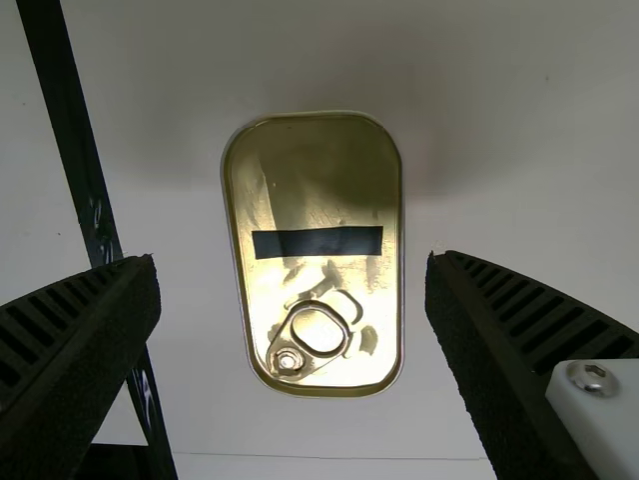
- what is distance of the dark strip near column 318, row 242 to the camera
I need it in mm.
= 131
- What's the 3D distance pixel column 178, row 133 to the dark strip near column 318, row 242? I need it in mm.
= 86
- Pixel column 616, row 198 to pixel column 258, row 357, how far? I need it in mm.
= 161
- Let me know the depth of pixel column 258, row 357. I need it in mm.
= 147
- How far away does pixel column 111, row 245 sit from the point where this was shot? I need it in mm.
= 190
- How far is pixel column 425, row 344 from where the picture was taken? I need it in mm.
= 193
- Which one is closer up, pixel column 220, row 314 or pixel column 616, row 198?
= pixel column 616, row 198
